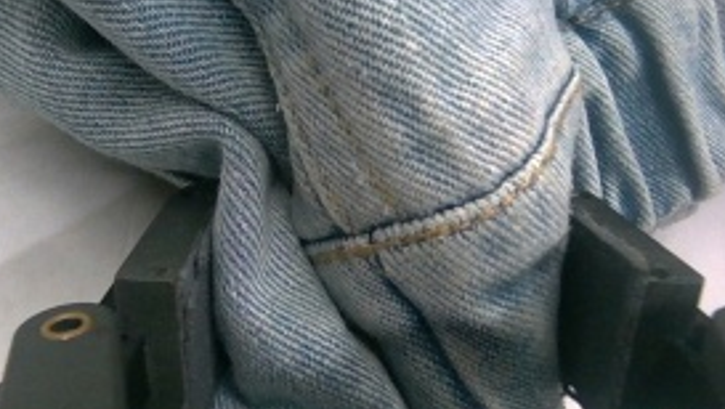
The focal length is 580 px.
What is the distance between the camera and the spot at pixel <397, 134>? Looks like 8.2 centimeters.
Depth reading at the spot at pixel <415, 91>? Estimated at 8.1 centimeters.
In this picture, how far from the camera is the spot at pixel <237, 402>? Depth: 8.1 centimeters.
Work out how far the spot at pixel <505, 389> is from the camera's viewpoint. Close to 9.4 centimeters.
